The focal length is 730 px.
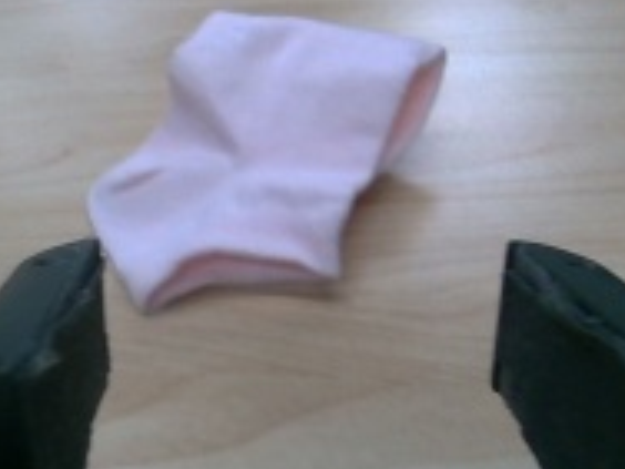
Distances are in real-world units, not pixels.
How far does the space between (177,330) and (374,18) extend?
17.7 centimetres

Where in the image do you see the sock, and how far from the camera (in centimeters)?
[267, 157], 22.8 centimeters

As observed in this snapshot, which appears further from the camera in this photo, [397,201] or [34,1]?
[34,1]

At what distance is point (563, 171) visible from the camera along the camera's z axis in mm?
241

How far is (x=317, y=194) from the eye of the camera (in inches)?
8.41

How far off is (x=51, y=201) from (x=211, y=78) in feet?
0.24

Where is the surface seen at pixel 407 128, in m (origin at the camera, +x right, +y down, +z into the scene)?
(0.030, -0.034, 0.236)

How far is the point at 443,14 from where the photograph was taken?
31.4 centimetres

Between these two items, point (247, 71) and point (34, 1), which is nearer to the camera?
point (247, 71)

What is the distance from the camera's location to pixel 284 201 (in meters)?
0.21

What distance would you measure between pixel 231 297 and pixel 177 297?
1.6 cm

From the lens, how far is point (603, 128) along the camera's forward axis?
0.838ft

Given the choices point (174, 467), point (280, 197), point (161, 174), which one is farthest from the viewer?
point (161, 174)

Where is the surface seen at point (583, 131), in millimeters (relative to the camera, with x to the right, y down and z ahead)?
(91, -35, 254)

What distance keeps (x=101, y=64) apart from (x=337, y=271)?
6.61 inches

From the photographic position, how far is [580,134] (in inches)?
9.99

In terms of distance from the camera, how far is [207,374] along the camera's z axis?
0.20 m

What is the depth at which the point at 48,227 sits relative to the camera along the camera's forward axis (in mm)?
243
